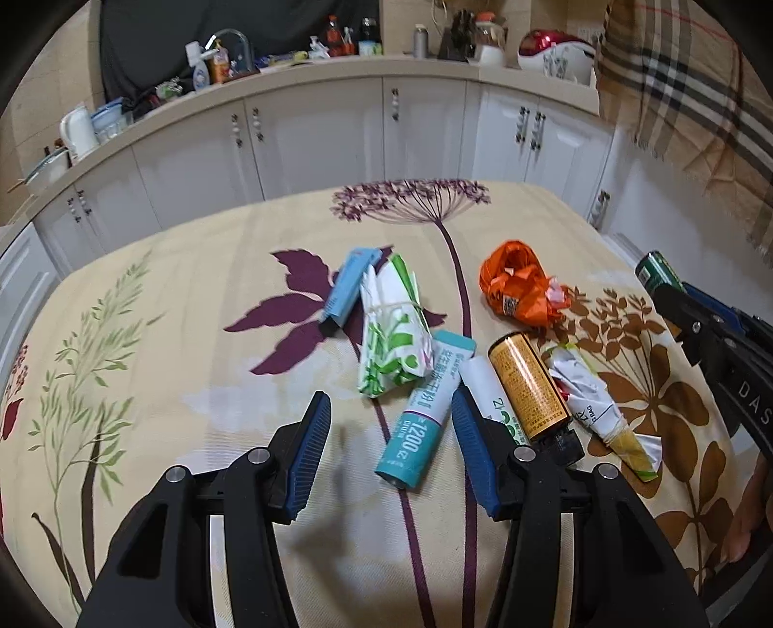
Q1. The green-white packet stays where it is. Does the orange plastic bag at x=516, y=286 need to be moved left or right to reach it?
A1. left

Q2. Could you work out how the green-white packet at x=395, y=354 must move to reach the teal tube at x=411, y=446, in terms of the camera's left/right, up/down and forward/back? Measure in meters. Count right and up and forward as positive.
A2. +0.006, -0.037, -0.017

Q3. Does the green-white packet measure under 0.06m across?
A3. Yes

Q4. The teal tube won't move. To reach it, does the orange plastic bag at x=516, y=286 go up or down in the image?
A4. down

